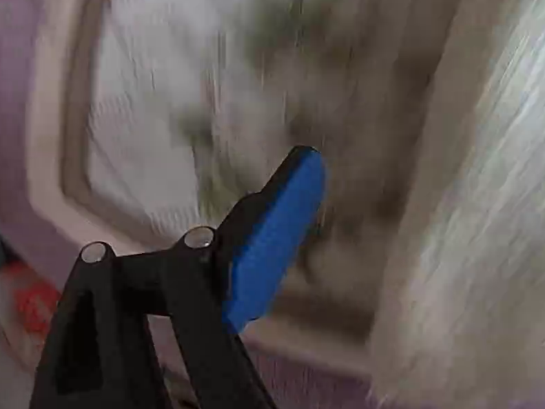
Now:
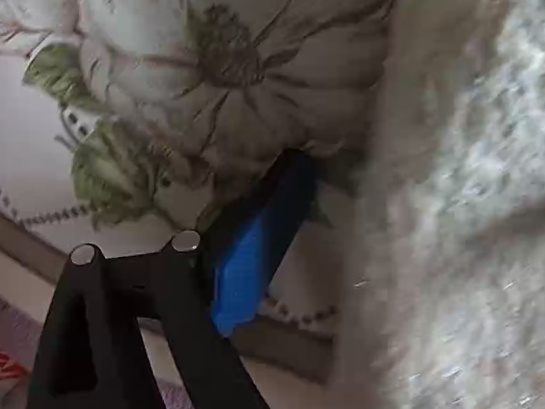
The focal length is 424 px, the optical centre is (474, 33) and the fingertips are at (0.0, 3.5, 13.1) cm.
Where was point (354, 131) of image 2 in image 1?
[401, 180]
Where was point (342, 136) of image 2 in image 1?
[393, 182]
